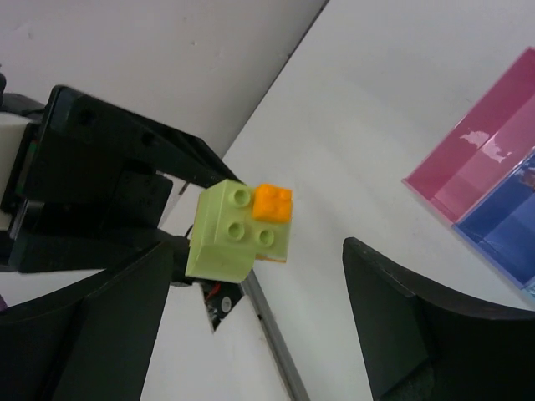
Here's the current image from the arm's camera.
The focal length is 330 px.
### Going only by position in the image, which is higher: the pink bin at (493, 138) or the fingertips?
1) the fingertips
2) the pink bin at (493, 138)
2)

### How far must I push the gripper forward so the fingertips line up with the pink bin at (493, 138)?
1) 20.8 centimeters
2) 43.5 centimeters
1)

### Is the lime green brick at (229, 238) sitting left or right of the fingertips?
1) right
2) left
2)

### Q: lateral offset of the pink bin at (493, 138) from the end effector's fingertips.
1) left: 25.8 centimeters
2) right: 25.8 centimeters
2)

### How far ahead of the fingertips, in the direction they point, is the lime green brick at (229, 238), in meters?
0.005 meters

